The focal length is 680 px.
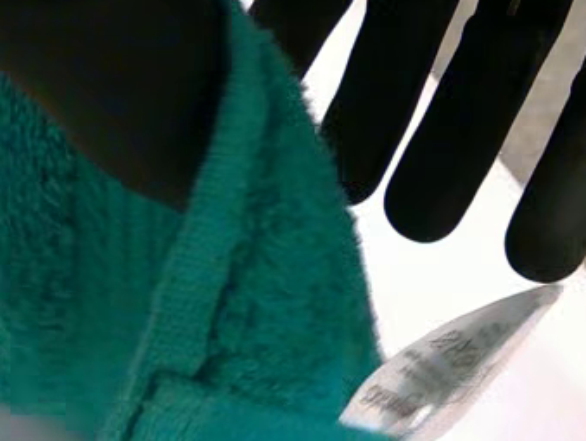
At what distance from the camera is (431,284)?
409 millimetres

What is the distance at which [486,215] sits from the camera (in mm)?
540

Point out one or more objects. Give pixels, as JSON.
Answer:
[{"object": "white label", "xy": [455, 358]}]

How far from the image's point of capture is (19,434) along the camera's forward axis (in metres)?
0.21

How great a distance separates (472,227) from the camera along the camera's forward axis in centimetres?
50.5

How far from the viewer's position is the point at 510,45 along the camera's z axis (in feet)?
0.43

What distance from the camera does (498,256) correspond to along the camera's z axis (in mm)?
505

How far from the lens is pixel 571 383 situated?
451 mm
